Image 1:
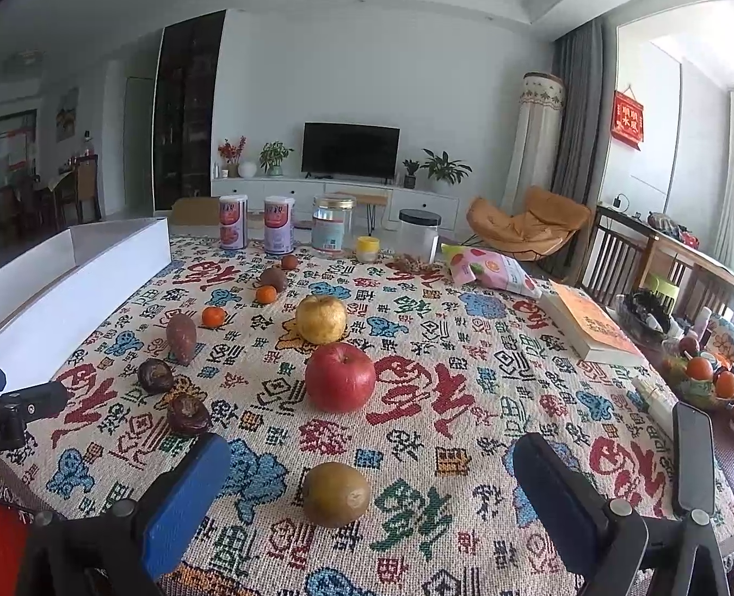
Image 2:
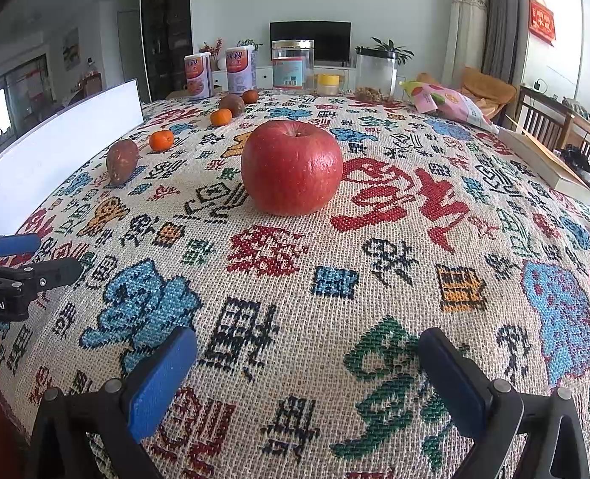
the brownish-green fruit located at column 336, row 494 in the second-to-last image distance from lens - 0.6 ft
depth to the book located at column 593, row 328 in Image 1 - 1.5 ft
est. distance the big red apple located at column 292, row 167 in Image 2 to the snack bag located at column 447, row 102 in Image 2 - 1.4 ft
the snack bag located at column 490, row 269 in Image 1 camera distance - 2.0 ft
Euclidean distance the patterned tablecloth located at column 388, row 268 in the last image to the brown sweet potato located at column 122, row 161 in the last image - 0.9 ft
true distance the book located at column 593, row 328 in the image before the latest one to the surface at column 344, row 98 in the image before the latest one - 9.6 ft
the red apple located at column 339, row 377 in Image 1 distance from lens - 0.9 ft
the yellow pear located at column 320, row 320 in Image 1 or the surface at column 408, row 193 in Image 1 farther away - the surface at column 408, row 193 in Image 1
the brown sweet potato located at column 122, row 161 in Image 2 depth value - 0.7 ft
